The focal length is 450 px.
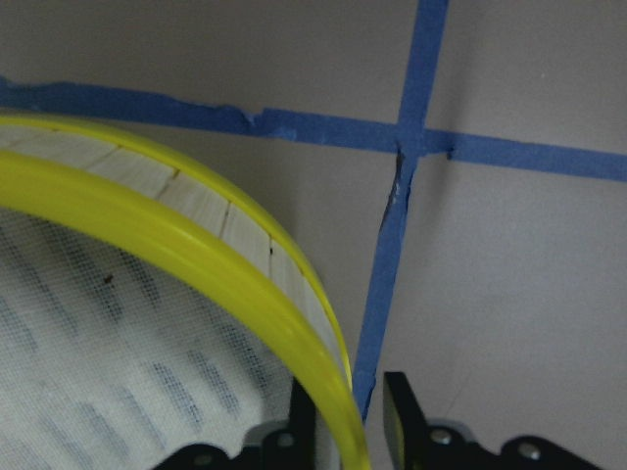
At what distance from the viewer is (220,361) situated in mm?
143

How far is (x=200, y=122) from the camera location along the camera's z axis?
0.489 feet

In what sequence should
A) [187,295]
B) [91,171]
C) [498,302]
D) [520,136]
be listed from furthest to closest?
1. [498,302]
2. [520,136]
3. [187,295]
4. [91,171]

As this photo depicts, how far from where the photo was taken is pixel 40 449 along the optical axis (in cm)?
14.4

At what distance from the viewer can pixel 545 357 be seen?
19.9 centimetres

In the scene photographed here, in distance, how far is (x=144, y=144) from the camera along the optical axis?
0.421 feet

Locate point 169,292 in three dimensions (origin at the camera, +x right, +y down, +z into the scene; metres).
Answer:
(-0.045, 0.018, 0.135)

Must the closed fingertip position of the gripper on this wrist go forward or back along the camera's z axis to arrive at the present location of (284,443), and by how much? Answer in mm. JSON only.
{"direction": "back", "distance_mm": 49}

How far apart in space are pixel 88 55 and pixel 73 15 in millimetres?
12

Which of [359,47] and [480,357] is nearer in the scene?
[359,47]

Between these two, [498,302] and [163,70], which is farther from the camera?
[498,302]

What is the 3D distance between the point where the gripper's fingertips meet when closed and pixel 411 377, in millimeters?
46

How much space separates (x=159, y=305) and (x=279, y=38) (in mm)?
91

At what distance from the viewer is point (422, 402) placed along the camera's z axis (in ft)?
0.656

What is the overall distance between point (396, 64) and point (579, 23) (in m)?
0.064

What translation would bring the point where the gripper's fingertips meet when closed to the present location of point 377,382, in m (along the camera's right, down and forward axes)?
(0.014, 0.004, 0.034)

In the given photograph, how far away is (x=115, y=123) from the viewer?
147 mm

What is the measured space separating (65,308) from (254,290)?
7.0 cm

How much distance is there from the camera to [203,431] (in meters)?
0.150

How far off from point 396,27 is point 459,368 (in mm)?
139

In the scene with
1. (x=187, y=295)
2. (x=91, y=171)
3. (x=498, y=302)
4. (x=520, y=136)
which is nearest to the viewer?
(x=91, y=171)

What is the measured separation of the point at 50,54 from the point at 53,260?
64 mm

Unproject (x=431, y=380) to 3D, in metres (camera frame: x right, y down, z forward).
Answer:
(0.049, 0.064, 0.196)

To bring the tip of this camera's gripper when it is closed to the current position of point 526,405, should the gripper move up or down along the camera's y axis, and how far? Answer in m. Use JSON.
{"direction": "down", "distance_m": 0.020}

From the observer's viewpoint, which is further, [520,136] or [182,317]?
[520,136]

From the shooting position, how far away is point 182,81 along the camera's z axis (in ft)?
0.473

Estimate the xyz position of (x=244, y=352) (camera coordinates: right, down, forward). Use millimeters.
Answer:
(-24, 38, 143)
